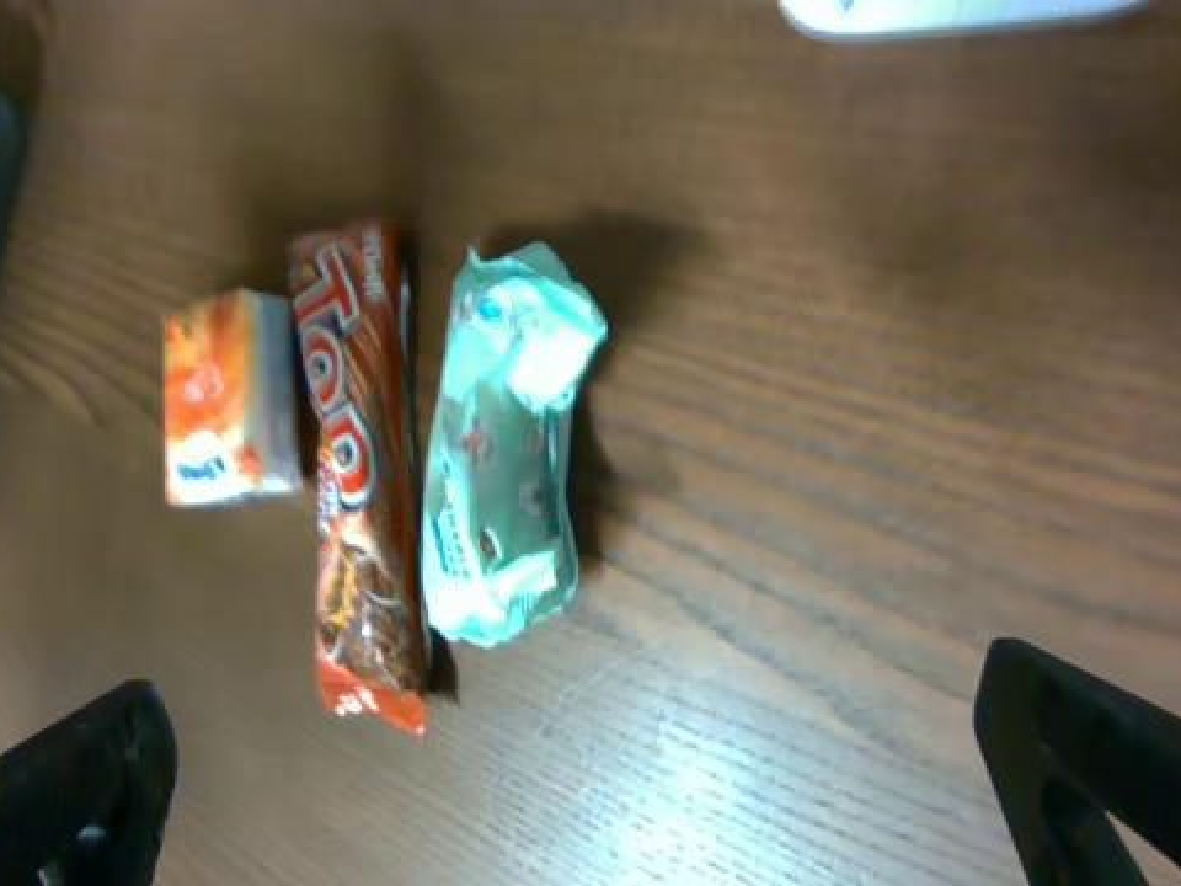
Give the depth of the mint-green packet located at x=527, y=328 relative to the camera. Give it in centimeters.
21.4 centimeters

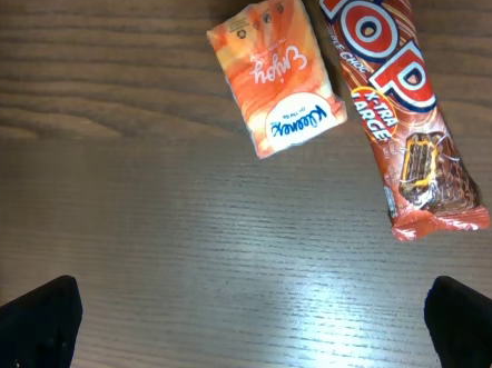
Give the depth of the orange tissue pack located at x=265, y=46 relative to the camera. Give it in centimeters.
18.4 centimeters

